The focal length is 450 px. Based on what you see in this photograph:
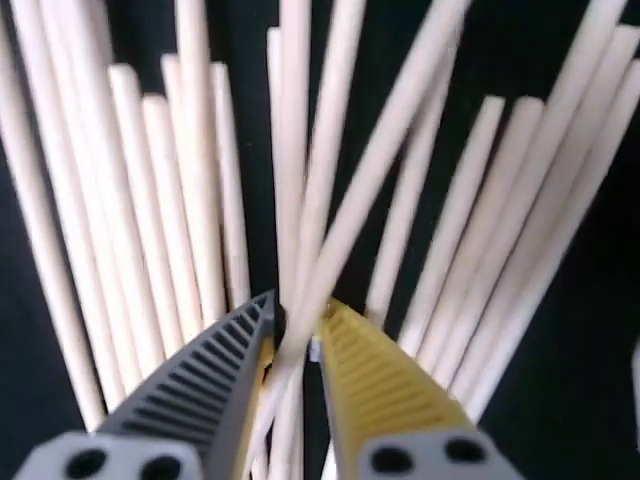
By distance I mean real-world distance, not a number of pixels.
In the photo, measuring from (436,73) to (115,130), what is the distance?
0.078 m

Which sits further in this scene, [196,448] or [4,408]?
[4,408]

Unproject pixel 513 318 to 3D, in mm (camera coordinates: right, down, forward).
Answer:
(54, 22, 126)

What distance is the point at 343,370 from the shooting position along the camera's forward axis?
10.3cm

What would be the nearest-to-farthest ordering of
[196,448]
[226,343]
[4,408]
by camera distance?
[196,448] < [226,343] < [4,408]

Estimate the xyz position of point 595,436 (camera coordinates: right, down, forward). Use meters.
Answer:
(0.090, 0.064, 0.146)

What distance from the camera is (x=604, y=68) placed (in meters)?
0.099

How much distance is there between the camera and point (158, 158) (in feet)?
0.372

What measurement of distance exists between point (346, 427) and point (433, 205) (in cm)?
5.9

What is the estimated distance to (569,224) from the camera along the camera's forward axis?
0.374 ft

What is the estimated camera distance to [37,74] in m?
0.105

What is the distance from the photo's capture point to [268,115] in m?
0.111

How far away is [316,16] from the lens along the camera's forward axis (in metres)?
0.102

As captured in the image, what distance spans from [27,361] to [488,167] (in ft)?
0.475

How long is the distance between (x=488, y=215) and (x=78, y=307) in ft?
0.387

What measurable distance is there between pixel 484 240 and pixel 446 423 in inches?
1.93

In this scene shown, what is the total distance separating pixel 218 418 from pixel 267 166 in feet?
0.201

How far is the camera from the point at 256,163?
4.59 inches

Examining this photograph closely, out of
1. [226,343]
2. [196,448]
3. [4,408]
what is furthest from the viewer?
[4,408]

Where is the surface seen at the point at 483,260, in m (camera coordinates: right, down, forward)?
(0.043, 0.005, 0.118)

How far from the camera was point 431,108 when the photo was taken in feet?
0.350
